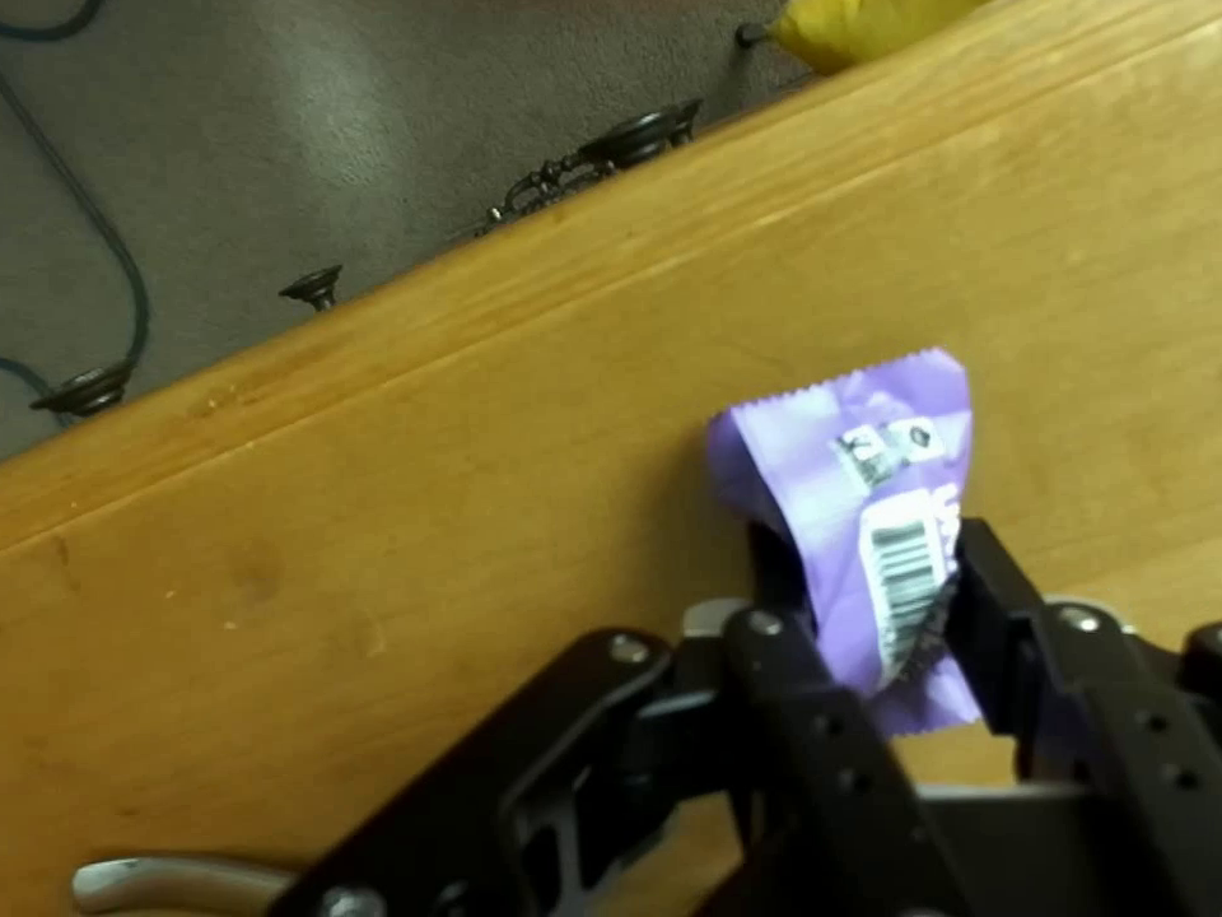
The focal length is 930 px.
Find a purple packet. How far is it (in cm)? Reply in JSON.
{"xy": [838, 456], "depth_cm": 14.2}
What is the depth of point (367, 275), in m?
0.925
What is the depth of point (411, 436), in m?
0.170
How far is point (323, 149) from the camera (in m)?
0.879
